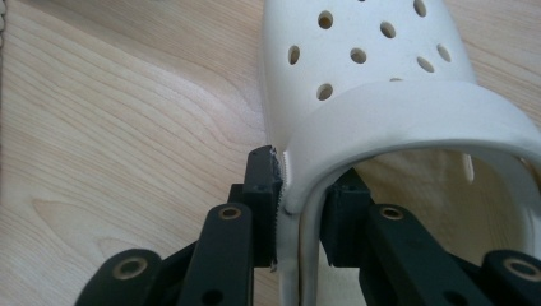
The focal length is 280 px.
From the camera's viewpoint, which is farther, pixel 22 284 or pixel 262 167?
pixel 22 284

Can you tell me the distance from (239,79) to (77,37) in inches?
5.30

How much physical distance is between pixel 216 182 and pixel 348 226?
0.369ft

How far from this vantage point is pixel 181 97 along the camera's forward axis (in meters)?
0.190

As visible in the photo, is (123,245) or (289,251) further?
(123,245)

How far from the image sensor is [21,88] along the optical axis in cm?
20.6

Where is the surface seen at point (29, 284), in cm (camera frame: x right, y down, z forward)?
(-15.0, 8.3, 17.3)

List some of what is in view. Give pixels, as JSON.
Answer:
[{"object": "heel strap", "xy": [408, 107]}]

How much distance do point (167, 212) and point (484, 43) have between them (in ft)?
0.750

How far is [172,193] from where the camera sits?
0.577 ft

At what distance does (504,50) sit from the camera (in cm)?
17.5

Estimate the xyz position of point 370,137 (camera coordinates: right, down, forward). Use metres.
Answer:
(0.025, -0.004, 0.068)

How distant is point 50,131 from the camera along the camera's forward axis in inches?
7.68

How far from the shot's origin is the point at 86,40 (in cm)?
21.0

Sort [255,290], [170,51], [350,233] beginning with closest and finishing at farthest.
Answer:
1. [350,233]
2. [255,290]
3. [170,51]

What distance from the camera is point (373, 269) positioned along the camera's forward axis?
0.227 feet

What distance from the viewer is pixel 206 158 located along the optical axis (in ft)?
0.585

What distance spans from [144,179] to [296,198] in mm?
135
